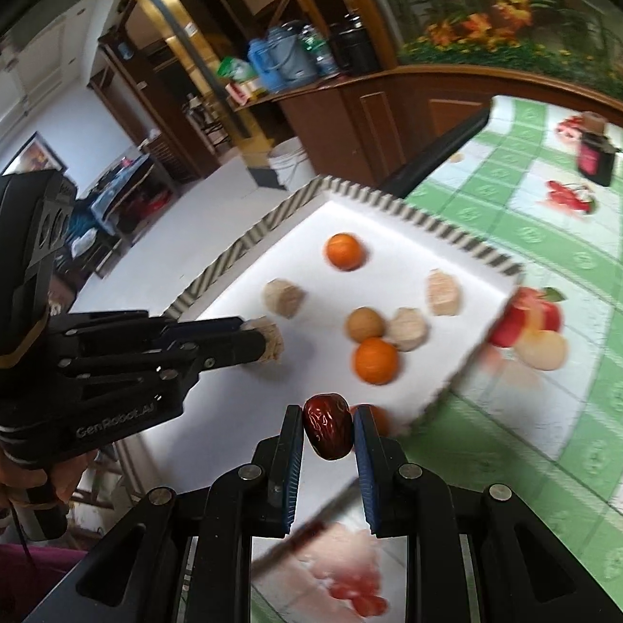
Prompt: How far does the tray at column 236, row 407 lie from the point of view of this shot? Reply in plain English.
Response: About 0.227 m from the camera.

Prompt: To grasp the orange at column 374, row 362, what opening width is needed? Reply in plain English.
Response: Around 0.031 m, I'd say.

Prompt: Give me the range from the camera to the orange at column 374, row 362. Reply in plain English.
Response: About 0.184 m from the camera.

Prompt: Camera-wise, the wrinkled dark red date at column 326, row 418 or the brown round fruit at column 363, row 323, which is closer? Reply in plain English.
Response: The wrinkled dark red date, I think.

